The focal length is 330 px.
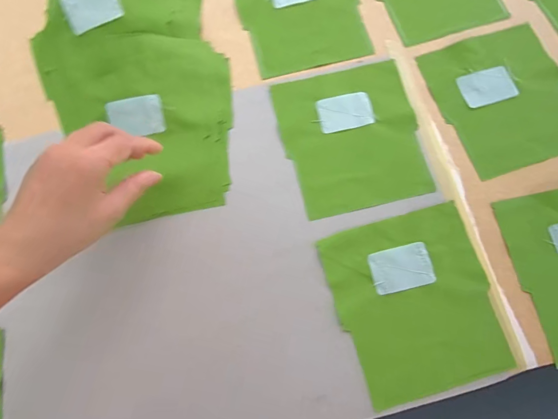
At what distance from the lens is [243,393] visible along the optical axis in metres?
0.303

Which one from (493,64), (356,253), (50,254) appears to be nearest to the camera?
(50,254)

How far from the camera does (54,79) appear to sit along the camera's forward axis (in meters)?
0.389

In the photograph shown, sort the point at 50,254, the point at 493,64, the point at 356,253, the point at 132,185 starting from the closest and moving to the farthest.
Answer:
the point at 50,254, the point at 132,185, the point at 356,253, the point at 493,64

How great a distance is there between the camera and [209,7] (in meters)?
0.412

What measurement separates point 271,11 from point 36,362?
45.9cm

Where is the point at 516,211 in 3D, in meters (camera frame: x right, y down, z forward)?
(0.249, 0.003, 0.341)

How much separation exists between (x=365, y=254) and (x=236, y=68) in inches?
10.33

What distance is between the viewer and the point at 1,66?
40.2 centimetres

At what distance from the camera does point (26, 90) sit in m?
0.404

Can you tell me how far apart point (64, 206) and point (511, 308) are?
40.6 cm

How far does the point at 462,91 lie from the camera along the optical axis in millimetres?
377

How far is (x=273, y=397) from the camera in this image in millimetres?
304

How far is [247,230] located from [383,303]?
0.155 metres

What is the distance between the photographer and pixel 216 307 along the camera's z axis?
324 millimetres

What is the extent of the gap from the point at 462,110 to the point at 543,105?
3.20 inches

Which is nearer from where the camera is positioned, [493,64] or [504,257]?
[504,257]

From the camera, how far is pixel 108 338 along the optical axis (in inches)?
12.54

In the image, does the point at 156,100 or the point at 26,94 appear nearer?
the point at 156,100

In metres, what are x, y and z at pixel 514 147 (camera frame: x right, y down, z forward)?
(0.255, -0.067, 0.353)

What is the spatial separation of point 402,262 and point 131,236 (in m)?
0.277

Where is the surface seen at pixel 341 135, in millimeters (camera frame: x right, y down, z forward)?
(70, -83, 369)

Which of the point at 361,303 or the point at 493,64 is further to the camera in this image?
the point at 493,64
